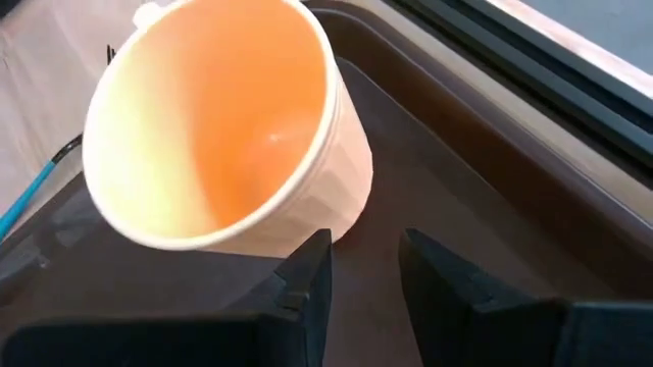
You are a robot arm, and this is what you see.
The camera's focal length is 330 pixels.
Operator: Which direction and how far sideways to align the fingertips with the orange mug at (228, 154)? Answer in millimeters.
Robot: Approximately 62 mm left.
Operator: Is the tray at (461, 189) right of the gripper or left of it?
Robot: The tray at (461, 189)? right.
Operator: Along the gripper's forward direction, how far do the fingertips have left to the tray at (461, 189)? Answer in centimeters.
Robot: The tray at (461, 189) is 5.8 cm ahead.
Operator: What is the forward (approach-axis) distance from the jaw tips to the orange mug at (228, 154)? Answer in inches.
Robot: About 2.4 in, forward only.
